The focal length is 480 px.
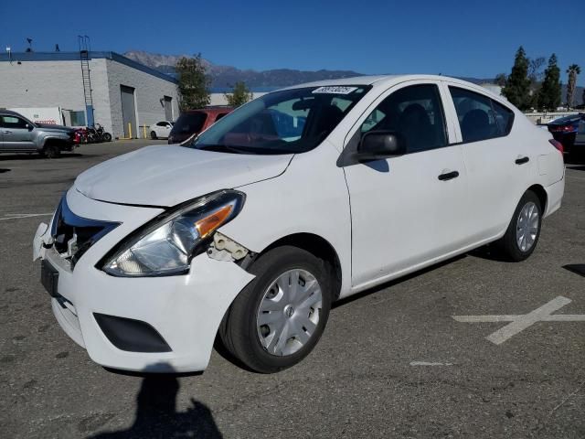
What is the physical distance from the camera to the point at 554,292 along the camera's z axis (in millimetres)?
3844

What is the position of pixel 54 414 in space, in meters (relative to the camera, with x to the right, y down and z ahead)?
(-1.16, 0.95, 2.31)

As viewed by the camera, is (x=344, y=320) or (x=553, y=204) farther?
(x=553, y=204)

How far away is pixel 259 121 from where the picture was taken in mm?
3600

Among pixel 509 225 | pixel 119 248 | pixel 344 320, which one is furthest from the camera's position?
pixel 509 225

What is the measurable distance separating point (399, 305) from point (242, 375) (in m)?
1.43

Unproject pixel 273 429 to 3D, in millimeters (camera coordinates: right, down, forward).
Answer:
(-87, 975, 2211)

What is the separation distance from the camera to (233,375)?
8.70ft

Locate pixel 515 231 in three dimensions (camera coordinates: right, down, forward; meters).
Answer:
(1.98, 0.11, 4.23)

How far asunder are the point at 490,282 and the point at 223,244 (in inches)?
107

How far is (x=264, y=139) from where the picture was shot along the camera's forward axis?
3.24 metres

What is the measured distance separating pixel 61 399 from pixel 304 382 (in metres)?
1.26

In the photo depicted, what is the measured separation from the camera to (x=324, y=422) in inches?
88.7

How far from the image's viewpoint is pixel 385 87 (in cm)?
327

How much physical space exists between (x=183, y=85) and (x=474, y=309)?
51854 mm

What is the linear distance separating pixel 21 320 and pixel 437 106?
3386mm

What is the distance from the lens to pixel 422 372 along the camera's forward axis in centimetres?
267

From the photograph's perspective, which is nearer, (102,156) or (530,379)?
(530,379)

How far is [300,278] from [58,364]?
1497 millimetres

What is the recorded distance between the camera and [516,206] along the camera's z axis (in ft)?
13.6

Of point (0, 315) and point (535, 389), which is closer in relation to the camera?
point (535, 389)

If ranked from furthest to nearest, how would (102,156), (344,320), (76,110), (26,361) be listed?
1. (76,110)
2. (102,156)
3. (344,320)
4. (26,361)

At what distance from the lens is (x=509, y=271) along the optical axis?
4305 mm
